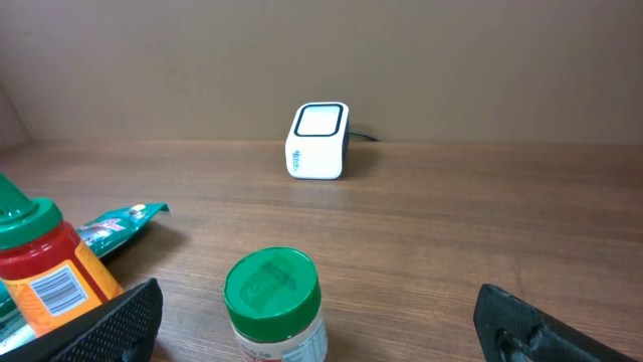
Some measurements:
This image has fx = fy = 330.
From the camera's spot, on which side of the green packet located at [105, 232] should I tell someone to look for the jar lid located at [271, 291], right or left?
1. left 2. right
2.
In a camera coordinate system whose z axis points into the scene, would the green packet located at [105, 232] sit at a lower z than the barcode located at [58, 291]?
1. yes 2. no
2.
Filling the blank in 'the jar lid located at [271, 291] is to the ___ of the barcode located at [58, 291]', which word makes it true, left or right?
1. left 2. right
2.
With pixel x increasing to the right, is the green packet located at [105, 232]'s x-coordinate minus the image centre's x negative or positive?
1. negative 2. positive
1.
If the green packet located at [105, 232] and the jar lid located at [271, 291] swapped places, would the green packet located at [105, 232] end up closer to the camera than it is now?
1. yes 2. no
1.
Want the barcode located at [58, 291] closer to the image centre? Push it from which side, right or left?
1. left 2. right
1.
